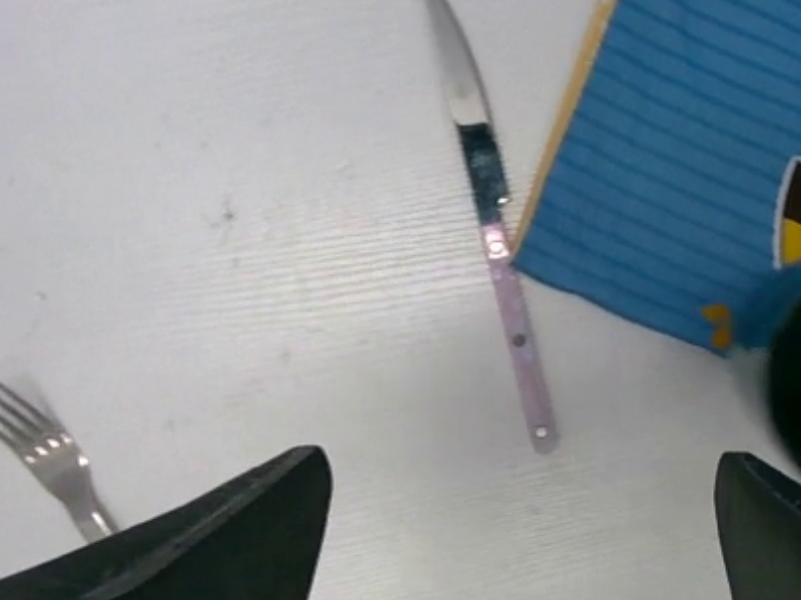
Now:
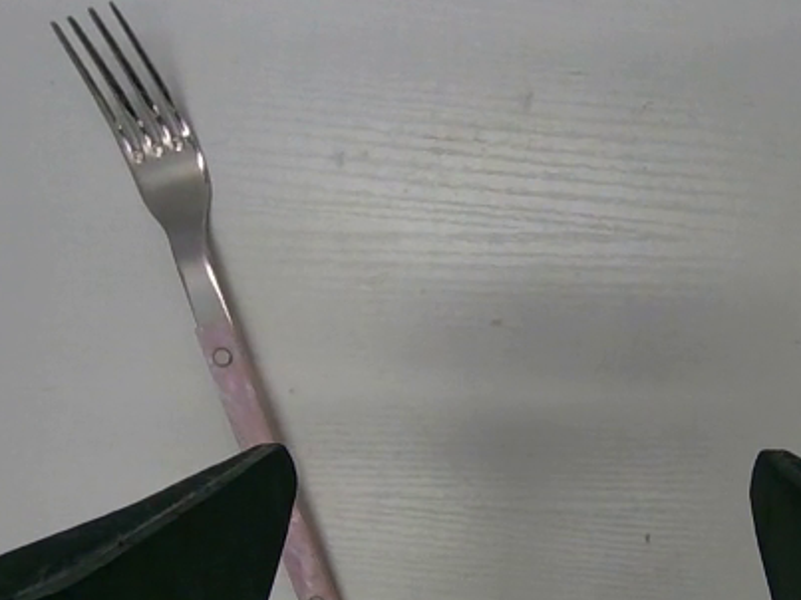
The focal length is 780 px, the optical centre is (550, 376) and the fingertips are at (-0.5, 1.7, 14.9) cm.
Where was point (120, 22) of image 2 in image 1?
out of view
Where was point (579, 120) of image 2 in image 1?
[326, 360]
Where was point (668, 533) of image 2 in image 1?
out of view
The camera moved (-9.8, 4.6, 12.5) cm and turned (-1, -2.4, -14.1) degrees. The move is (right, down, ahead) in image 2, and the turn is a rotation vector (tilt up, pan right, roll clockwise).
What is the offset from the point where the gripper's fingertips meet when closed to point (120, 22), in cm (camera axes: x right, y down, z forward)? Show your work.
Match in image 1: out of view, so can't triangulate
Depth: about 24.8 cm
Right of the camera: about -13.9 cm
Down from the camera: about -11.4 cm
From the fingertips = (right, down, depth) - fingertips = (-13.9, -11.4, 24.8) - (-0.5, 1.7, 14.9) = (-13.4, -13.1, 9.9) cm
Between the fingers? no
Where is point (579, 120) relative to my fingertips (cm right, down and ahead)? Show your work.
Match in image 1: (326, 360)
Lens distortion: small
Without the rotation = (326, 360) rotated by (1, 2.4, 14.1) degrees = (373, 297)
Shift in x = 373 - 579 = -206 px
Pixels from centre = 373 - 550 = -177 px
Depth = (focal length * move right - pixels from centre * move ahead) / shift = (780 * (-9.8) - (-177) * 12.5) / (-206) = (-7644 - (-2212.5)) / (-206) = -5431.5 / (-206) = 26.4 cm
Right of the camera = (x - centre x) * depth / focal length = (579 - 550) * 26.4 / 780 = 1.0 cm
Down from the camera = (y - centre y) * depth / focal length = (120 - 376) * 26.4 / 780 = -8.7 cm
From the fingertips = (right, down, depth) - fingertips = (1.0, -8.7, 26.4) - (-0.5, 1.7, 14.9) = (1.5, -10.4, 11.5) cm
Between the fingers? no
